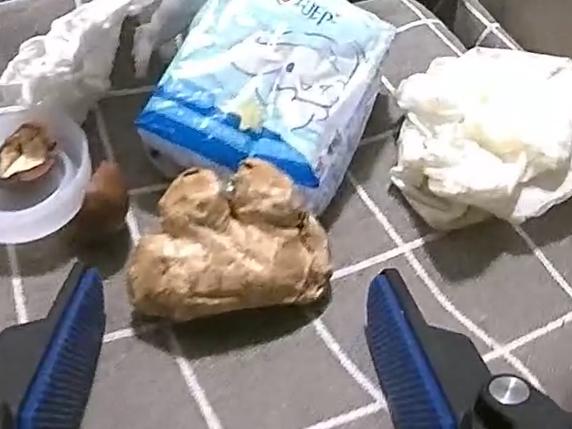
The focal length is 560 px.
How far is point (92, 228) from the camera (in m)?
0.13
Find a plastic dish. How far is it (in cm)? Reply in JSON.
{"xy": [19, 210], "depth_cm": 13.5}
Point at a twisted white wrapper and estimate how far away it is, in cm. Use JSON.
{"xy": [111, 32], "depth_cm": 14.7}
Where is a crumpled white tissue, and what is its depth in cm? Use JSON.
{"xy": [499, 137], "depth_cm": 14.6}
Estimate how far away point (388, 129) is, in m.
0.18
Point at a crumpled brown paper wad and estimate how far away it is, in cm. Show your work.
Pixel: (229, 252)
Edges: (131, 252), (322, 226)
Size in the image = √((322 - 131)² + (252 - 226)²) = 193 px
Actual size ≈ 4.4 cm
Depth = focal length × actual size / size in the image = 560 × 4.4 / 193 = 12.8 cm
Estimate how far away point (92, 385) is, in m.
0.11
